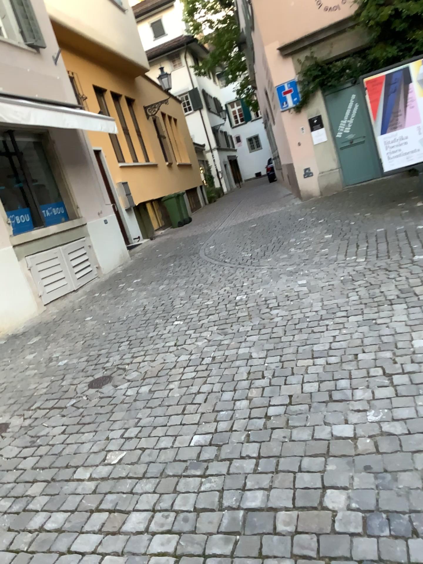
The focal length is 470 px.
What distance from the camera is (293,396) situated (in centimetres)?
262

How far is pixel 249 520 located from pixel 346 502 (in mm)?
374

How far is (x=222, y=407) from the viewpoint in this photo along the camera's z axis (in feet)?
8.87

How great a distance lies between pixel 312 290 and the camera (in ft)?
14.1

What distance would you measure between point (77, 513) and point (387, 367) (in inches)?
70.3

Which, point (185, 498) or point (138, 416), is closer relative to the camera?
point (185, 498)

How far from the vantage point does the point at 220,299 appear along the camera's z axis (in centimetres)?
475

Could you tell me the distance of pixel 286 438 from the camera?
88.7 inches

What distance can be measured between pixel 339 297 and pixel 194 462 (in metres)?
2.18

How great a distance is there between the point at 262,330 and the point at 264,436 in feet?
4.67

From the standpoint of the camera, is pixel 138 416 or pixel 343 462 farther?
pixel 138 416

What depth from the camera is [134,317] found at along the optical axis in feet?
16.1

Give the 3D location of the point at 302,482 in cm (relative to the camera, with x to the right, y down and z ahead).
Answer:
(38, 85, 193)

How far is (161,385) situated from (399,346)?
1.56 m

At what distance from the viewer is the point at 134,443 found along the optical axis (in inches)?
101

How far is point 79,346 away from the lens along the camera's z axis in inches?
176

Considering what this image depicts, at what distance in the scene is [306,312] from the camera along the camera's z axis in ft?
12.5

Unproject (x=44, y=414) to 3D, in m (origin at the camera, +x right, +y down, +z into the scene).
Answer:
(-1.16, 0.96, 3.25)

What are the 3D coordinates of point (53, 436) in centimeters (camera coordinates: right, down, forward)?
(-97, 99, 290)

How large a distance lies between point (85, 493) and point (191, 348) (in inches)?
63.0
